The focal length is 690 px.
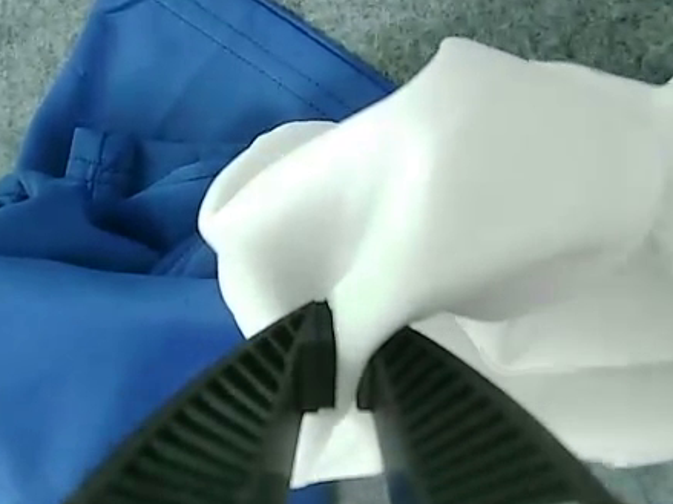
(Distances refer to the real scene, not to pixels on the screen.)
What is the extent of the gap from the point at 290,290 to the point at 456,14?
4.12 inches

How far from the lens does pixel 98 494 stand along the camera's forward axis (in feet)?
0.284

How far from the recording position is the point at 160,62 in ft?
0.749

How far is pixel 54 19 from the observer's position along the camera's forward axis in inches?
9.73

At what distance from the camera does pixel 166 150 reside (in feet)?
0.746

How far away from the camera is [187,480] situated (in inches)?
3.54

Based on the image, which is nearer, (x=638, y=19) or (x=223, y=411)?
(x=223, y=411)

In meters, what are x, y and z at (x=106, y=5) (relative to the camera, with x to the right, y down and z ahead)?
(-0.076, -0.082, 0.231)

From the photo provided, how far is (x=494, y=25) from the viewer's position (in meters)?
0.198

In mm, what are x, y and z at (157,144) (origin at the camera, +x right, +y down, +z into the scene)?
(-59, -35, 229)

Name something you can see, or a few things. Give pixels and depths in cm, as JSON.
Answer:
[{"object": "blue shirt", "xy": [60, 296], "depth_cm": 16.0}]

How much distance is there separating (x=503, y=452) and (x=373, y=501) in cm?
13.8

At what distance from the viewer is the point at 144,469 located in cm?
9.1

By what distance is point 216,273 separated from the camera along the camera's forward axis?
17.0 centimetres

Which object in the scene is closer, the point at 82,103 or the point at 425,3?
the point at 425,3

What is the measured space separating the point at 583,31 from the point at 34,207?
0.502ft

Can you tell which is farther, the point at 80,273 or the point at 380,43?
the point at 380,43

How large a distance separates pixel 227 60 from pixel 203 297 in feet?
0.301
